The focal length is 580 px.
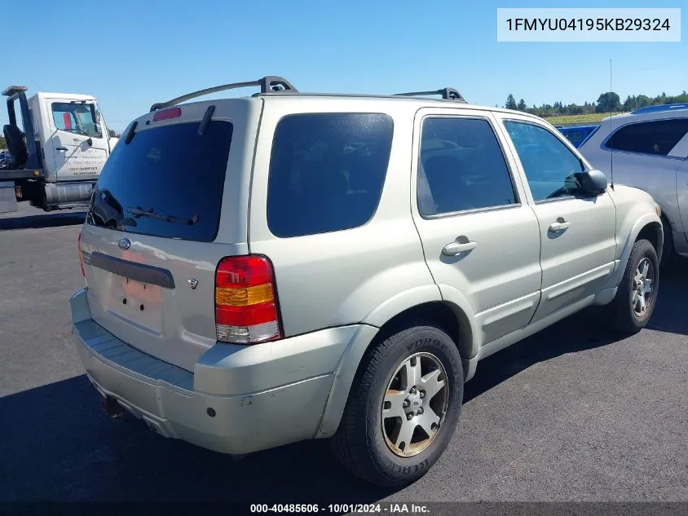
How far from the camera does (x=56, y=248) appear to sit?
10410mm

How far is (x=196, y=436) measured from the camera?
7.91ft

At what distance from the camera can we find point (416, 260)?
279cm

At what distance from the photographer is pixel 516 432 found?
10.9ft

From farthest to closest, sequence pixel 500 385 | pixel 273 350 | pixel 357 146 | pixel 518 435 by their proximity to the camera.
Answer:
pixel 500 385 → pixel 518 435 → pixel 357 146 → pixel 273 350

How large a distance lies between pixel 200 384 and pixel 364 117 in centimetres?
146

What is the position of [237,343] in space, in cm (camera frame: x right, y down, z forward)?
(-42, 34, 231)

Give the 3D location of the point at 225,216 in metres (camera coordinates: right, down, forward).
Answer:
(-0.48, -0.17, 2.34)

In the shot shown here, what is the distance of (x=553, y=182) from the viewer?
3.97 m

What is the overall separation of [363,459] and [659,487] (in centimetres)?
142

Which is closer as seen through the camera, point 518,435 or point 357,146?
point 357,146

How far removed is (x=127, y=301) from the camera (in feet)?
9.26

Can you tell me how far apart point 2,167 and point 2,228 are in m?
1.54

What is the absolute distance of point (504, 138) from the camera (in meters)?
3.61

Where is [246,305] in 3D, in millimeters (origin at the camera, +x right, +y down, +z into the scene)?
(-382, 185, 2277)

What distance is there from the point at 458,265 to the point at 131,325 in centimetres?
166

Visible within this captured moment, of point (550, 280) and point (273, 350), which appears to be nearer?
point (273, 350)

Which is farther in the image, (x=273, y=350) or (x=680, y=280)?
(x=680, y=280)

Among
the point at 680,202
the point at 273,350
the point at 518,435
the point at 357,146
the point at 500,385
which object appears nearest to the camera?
the point at 273,350

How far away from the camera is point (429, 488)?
9.34 feet

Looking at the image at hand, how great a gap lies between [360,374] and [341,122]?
1169 mm

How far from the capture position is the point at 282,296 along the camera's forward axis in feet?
7.61

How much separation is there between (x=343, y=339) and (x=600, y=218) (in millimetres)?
2629
